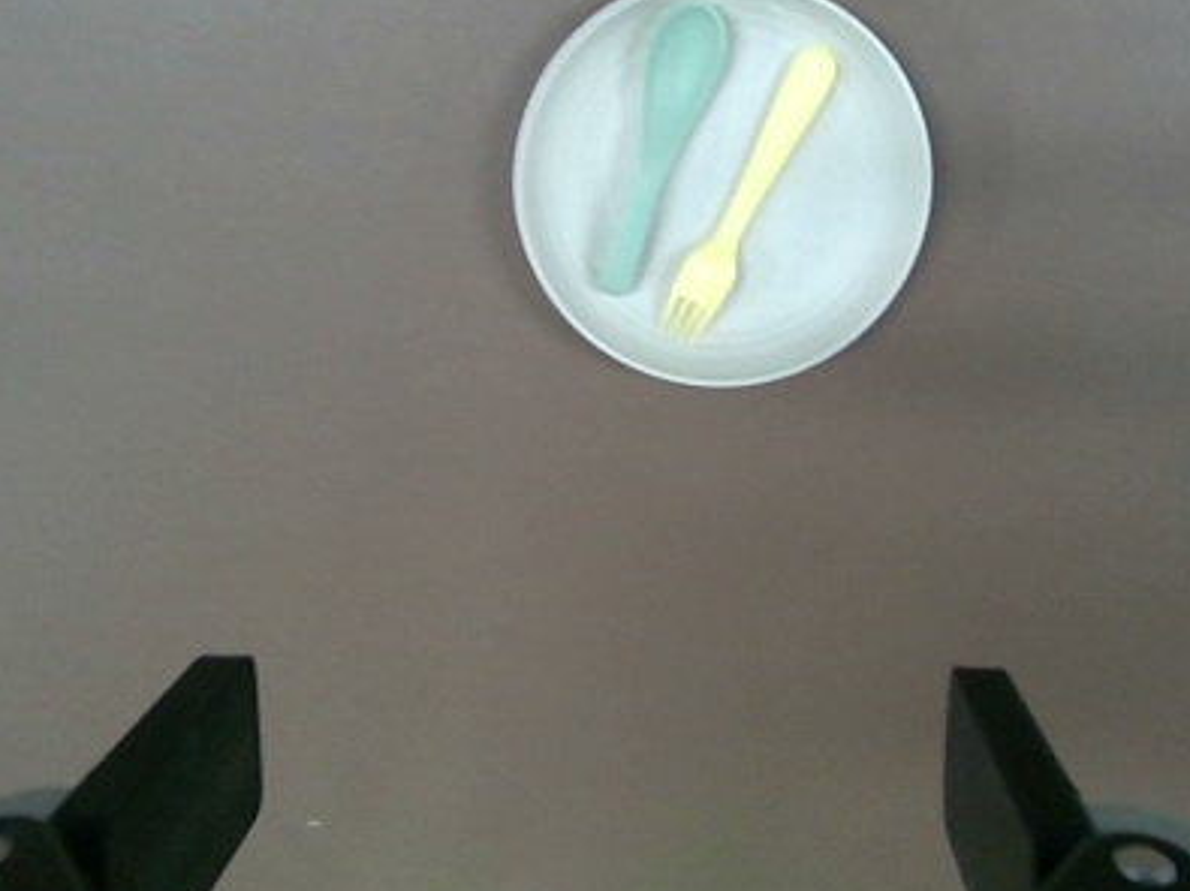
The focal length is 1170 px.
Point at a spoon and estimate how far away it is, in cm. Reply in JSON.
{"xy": [691, 37], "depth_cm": 55.7}
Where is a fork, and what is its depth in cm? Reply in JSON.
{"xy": [706, 278], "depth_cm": 58.3}
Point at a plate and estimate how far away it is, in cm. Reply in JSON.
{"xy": [833, 242], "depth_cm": 58.8}
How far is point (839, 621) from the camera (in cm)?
64.2
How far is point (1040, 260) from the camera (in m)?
0.60
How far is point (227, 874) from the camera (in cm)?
66.8
